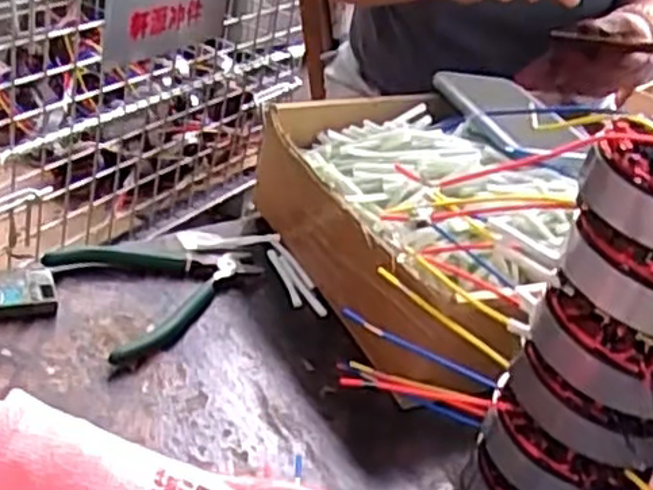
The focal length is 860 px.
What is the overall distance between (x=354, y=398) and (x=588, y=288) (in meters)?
0.190

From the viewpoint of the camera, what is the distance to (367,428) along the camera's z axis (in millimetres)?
540

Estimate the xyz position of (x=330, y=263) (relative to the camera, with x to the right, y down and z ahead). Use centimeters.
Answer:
(0.2, 1.2, 60.9)

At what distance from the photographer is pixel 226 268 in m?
0.615

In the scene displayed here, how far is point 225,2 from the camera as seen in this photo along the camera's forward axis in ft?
4.497

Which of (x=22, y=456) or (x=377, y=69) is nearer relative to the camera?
(x=22, y=456)

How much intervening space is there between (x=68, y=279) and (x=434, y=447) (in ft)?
0.870

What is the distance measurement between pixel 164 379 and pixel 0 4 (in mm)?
625

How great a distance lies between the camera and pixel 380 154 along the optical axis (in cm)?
64.2

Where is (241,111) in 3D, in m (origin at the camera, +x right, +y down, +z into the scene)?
(-0.149, -0.232, 1.479)

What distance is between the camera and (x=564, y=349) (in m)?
0.419

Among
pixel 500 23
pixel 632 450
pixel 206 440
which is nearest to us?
pixel 632 450

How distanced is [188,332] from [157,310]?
0.026m

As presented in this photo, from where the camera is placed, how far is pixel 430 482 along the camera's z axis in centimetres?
51.7

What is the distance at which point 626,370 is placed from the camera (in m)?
0.403

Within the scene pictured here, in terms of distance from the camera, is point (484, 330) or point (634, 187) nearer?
point (634, 187)

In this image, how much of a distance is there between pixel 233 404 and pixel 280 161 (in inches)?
7.63

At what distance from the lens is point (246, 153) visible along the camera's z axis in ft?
5.172

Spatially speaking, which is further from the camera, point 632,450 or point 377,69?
point 377,69

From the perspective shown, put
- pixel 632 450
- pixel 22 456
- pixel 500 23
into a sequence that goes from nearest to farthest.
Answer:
pixel 22 456 → pixel 632 450 → pixel 500 23

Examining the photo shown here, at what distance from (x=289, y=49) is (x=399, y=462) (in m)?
1.093

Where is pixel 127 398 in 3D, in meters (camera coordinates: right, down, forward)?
(-0.118, 0.091, 0.509)

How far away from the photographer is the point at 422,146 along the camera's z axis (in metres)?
0.636
